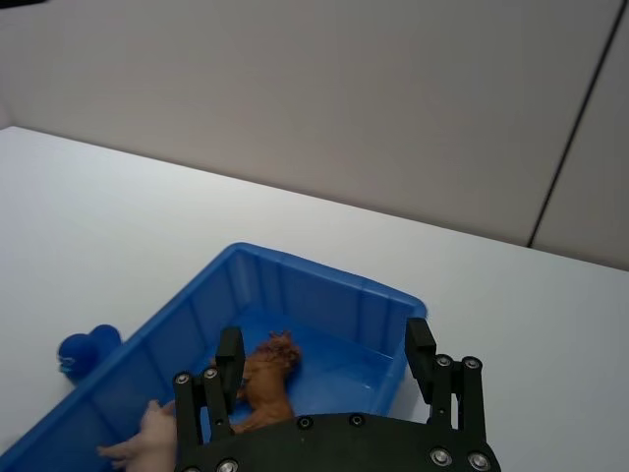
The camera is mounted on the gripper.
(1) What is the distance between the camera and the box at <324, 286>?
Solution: The z-distance from the camera to the box at <324, 286> is 12.4 inches.
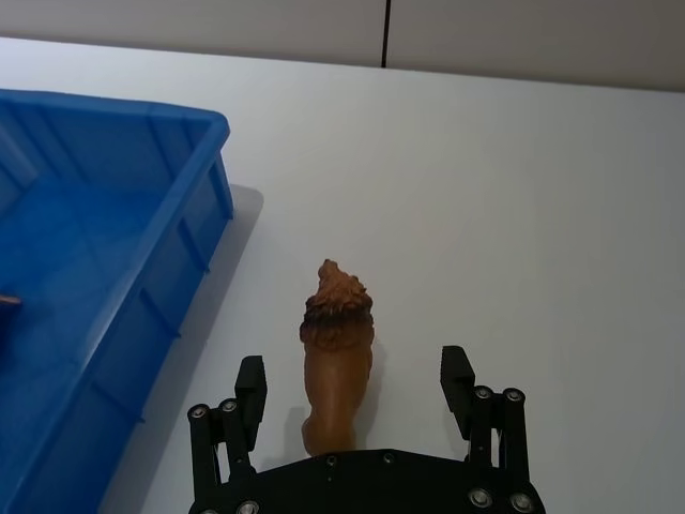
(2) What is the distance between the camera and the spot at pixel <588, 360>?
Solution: The z-distance from the camera to the spot at pixel <588, 360> is 9.2 inches.
